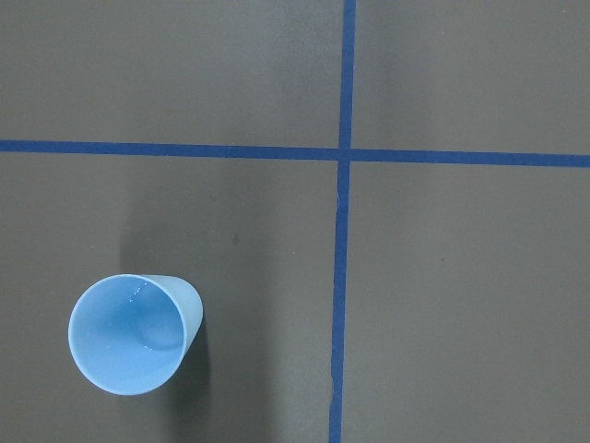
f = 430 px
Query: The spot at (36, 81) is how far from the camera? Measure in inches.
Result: 14
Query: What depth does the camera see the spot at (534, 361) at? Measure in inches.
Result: 14
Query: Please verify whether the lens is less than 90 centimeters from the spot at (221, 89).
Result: yes
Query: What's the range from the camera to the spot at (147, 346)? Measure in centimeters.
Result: 35
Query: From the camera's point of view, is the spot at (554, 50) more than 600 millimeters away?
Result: no
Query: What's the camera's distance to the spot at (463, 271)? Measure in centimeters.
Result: 35
